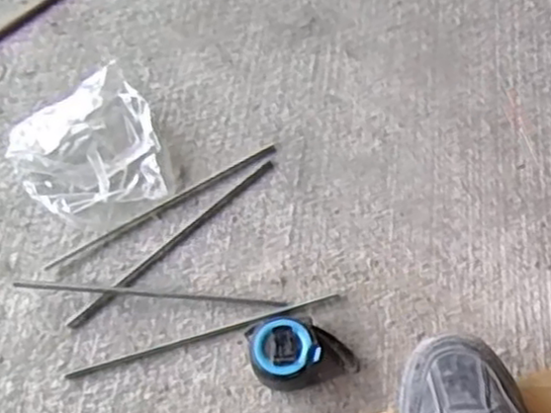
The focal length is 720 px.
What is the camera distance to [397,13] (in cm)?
86.7

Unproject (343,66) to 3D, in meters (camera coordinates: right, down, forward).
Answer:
(0.079, -0.162, 0.835)

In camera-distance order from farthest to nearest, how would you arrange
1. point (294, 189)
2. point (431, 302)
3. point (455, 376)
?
point (294, 189) → point (431, 302) → point (455, 376)

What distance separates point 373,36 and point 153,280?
0.389m

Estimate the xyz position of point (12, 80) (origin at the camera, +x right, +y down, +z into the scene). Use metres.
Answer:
(-0.308, -0.148, 0.864)

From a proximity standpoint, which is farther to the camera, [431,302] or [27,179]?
[27,179]

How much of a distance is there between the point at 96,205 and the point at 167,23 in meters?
0.259

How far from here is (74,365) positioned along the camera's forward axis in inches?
26.56

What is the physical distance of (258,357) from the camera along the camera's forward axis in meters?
0.620

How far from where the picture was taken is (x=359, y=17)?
87.2 cm

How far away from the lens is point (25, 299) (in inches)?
28.03

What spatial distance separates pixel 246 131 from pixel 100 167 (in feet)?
0.528

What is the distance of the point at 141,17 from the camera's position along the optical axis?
0.894m

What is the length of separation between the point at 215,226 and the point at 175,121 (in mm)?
148

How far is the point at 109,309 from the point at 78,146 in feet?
0.659

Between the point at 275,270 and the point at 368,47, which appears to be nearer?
the point at 275,270

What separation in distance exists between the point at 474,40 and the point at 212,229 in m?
0.389

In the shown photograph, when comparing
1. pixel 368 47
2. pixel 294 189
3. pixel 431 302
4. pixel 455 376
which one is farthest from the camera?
pixel 368 47

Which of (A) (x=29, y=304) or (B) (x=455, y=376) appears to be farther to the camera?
(A) (x=29, y=304)

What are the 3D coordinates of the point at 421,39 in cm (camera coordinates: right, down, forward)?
(17.3, -19.8, 84.8)

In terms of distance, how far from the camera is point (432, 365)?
579mm

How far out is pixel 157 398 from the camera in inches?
25.66

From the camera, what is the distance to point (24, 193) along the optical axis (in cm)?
77.2
